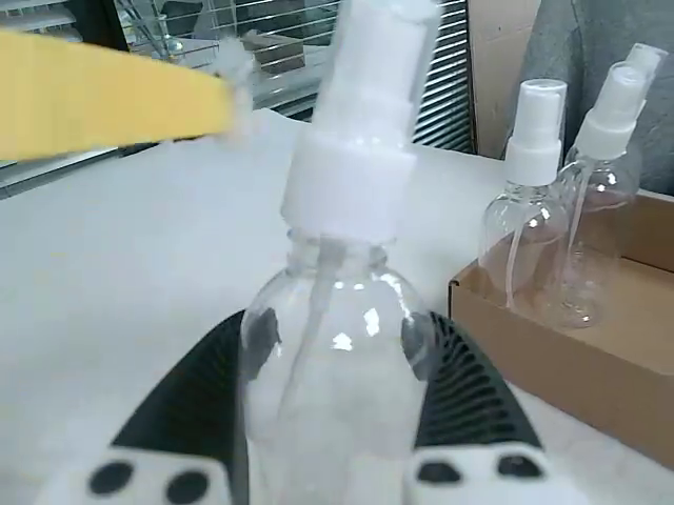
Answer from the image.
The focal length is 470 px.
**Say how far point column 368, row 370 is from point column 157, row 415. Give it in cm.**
That's roughly 4.2 cm.

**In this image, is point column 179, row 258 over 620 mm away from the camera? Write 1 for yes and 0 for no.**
0

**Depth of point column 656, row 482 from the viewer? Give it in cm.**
The camera is 20.8 cm from point column 656, row 482.

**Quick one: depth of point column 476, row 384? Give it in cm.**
I'd say 9.8 cm.

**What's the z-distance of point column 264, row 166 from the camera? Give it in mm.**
Around 553 mm.

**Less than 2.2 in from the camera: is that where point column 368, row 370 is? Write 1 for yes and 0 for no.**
0

